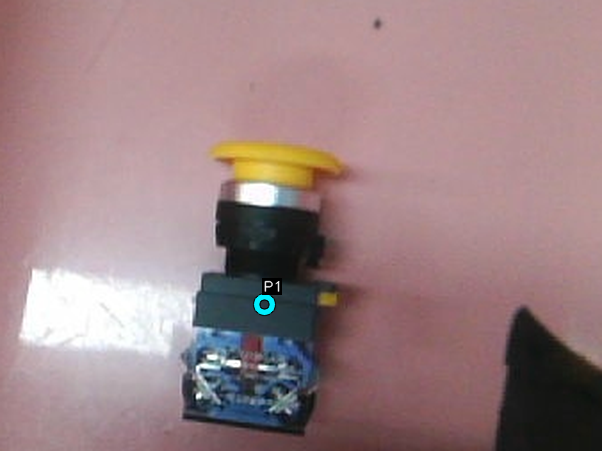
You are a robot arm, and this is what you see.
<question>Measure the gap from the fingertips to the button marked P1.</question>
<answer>roughly 11.4 cm</answer>
